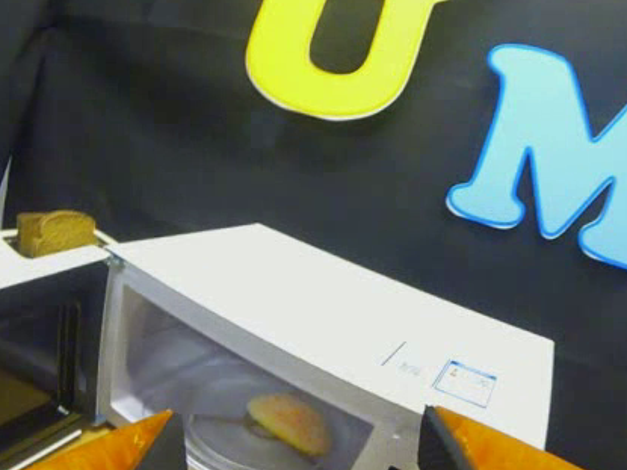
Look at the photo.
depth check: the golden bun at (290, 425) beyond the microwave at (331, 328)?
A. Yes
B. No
A
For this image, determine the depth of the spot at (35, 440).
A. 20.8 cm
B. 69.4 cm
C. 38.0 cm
C
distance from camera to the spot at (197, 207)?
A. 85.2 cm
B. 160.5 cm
A
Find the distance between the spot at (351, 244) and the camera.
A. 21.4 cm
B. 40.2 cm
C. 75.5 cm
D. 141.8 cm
C
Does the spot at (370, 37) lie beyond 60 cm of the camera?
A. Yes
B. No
A
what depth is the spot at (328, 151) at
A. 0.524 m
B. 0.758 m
B
